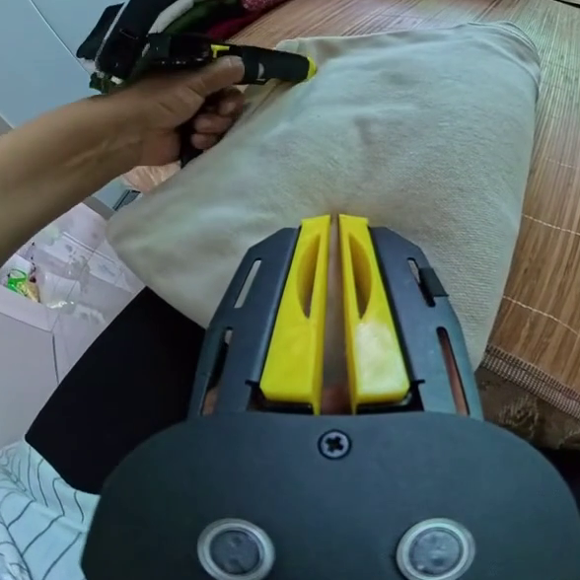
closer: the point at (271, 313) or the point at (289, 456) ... The point at (289, 456)
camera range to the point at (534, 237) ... 15.2 cm
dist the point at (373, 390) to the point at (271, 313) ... 3.6 cm
